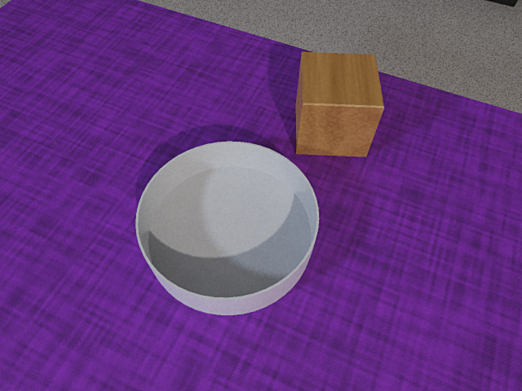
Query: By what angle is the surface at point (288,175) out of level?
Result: 89 deg
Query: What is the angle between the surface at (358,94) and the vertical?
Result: 90 deg
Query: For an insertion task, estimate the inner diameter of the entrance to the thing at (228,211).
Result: 103 mm
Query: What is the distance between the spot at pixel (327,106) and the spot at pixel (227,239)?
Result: 104 mm
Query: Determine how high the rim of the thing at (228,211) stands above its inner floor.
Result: 25 mm
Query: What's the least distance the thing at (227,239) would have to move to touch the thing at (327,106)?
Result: 26 mm
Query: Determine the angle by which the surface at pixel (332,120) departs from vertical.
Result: 0 deg
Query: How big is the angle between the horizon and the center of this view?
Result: 57 deg
